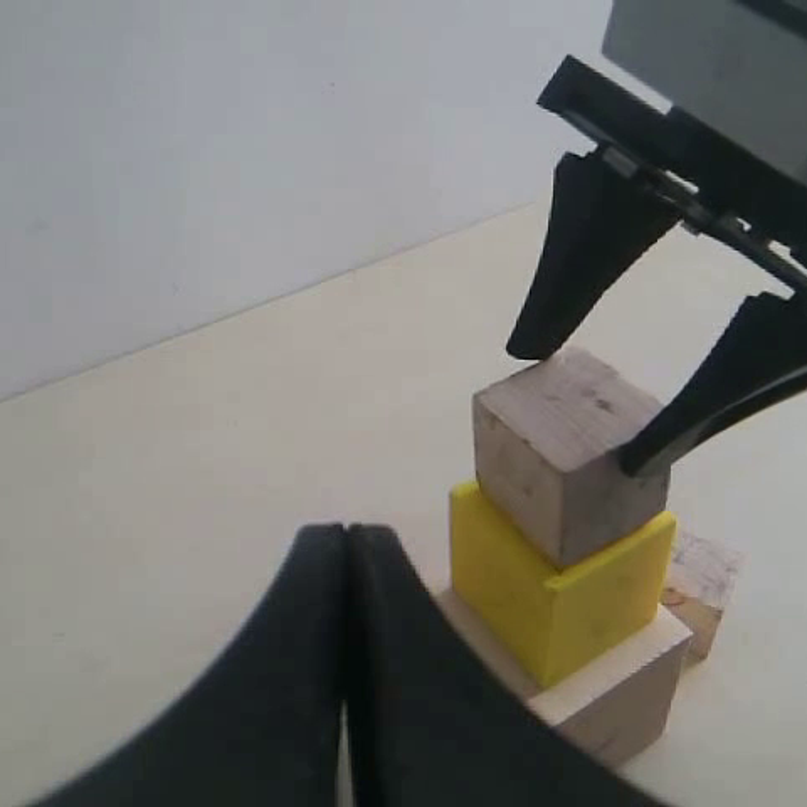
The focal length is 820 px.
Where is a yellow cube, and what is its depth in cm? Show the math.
Location: (559, 617)
Opposite edges: (453, 575), (655, 608)
Span in pixels = √((655 − 453)² + (608 − 575)²) = 205 px
Physical span ≈ 8.2 cm
Depth = focal length × physical span ÷ span in pixels = 820 × 8.2 ÷ 205 = 32.8 cm
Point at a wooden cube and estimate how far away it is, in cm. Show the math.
Location: (552, 424)
Opposite edges: (531, 369), (616, 539)
Span in pixels = √((616 − 531)² + (539 − 369)²) = 190 px
Physical span ≈ 6.8 cm
Depth = focal length × physical span ÷ span in pixels = 820 × 6.8 ÷ 190 = 29.3 cm
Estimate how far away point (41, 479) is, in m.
0.568
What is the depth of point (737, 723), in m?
0.394
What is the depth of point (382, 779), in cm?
6.3
